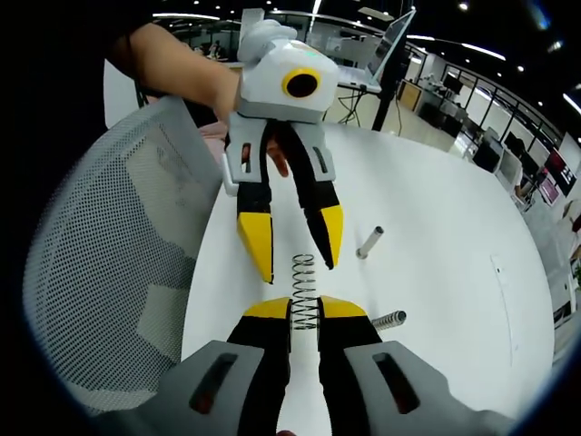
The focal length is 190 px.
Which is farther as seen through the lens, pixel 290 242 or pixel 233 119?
pixel 290 242

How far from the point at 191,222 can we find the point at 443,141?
14.664ft

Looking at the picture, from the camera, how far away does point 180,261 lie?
0.713 ft

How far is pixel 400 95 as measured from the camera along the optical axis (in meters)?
3.747

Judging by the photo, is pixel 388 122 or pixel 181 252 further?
pixel 388 122

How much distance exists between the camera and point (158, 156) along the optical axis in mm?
194

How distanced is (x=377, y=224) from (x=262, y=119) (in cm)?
23.1

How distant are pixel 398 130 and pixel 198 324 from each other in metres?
3.382

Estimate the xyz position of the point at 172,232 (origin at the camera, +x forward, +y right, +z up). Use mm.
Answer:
(214, -164, -22)

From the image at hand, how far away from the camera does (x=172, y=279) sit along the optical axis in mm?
197

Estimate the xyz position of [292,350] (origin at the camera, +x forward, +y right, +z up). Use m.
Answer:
(0.163, -0.005, -0.139)

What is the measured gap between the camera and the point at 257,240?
123mm

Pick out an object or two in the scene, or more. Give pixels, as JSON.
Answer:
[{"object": "mesh chair", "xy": [118, 272]}]

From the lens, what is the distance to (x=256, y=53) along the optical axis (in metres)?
0.102

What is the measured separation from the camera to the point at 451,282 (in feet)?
0.746

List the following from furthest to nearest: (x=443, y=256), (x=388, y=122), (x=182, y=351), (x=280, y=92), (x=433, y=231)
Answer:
(x=388, y=122) → (x=433, y=231) → (x=443, y=256) → (x=182, y=351) → (x=280, y=92)

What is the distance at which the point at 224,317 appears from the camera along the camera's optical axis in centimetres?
17.7

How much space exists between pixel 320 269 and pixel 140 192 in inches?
9.49
